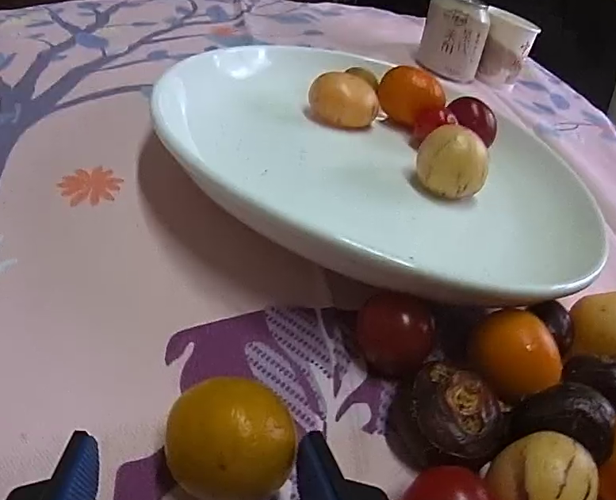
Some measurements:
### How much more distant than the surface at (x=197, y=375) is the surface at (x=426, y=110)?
My estimate is 15.2 centimeters.

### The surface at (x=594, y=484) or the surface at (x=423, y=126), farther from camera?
The surface at (x=423, y=126), it's more distant.

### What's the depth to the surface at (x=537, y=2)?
The camera is 165.6 centimeters from the surface at (x=537, y=2).

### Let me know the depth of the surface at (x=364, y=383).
The surface at (x=364, y=383) sits about 17.4 centimeters away.

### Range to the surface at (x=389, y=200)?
24.9 centimeters from the camera.

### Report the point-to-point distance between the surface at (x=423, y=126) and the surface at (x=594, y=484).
Roughly 23.5 centimeters.

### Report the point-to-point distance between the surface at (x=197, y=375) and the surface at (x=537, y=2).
Somewhere around 210.0 centimeters.

